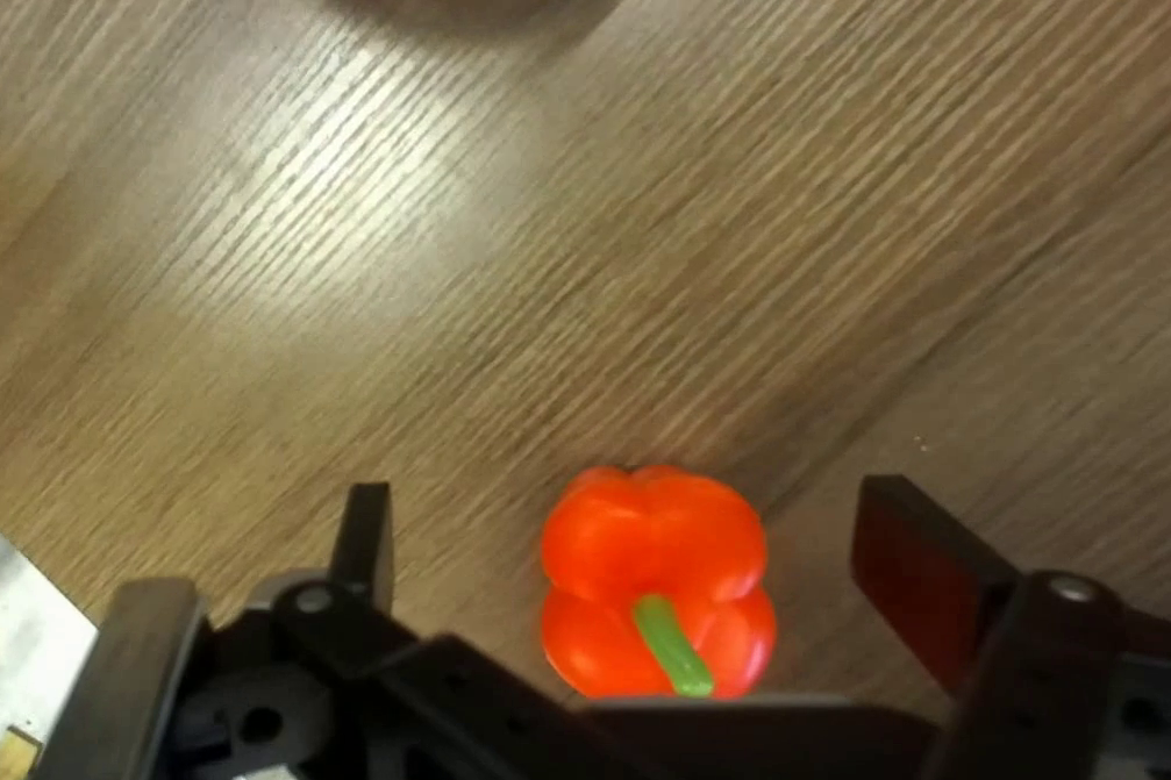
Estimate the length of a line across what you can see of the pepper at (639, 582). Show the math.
Actual size ≈ 4.4 cm
Endpoints: (551, 582), (759, 582)
Size in pixels = 759 − 551 = 208 px
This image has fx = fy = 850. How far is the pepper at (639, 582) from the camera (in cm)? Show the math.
Distance from the camera = focal length × actual size ÷ size in pixels = 850 × 4.4 ÷ 208 = 18.0 cm
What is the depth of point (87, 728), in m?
0.090
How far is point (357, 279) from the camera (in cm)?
22.2
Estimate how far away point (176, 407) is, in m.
0.238
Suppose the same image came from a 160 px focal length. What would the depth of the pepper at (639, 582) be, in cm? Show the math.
Distance from the camera = focal length × actual size ÷ size in pixels = 160 × 4.4 ÷ 208 = 3.4 cm
